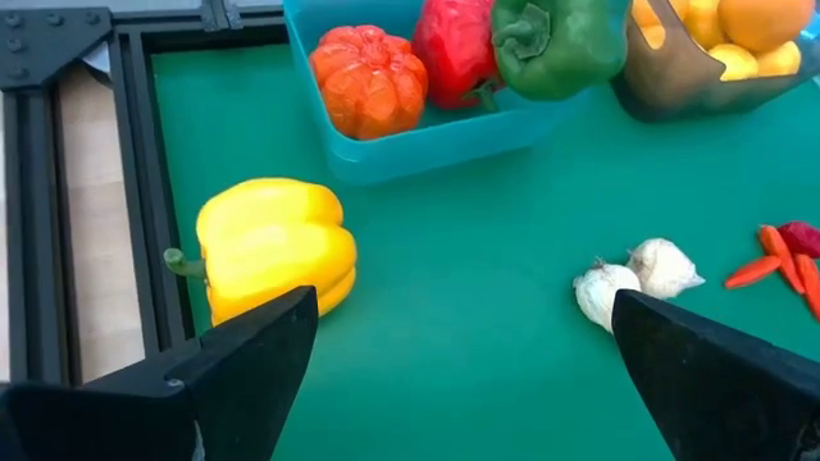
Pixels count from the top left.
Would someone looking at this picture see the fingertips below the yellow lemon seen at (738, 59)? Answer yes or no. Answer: Yes.
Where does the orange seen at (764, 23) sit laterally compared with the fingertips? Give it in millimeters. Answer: 286 millimeters right.
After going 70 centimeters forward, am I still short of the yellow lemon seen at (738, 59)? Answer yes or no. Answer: No.
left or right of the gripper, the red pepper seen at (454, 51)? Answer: Right.
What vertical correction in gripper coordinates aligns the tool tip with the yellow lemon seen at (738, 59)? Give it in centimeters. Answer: 7.7 centimeters up.
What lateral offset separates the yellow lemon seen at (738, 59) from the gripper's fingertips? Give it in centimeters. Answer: 27.2 centimeters right.
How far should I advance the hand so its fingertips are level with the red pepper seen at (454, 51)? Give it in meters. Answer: 0.195 meters.
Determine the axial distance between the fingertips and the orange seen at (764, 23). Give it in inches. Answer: 11.6 inches.
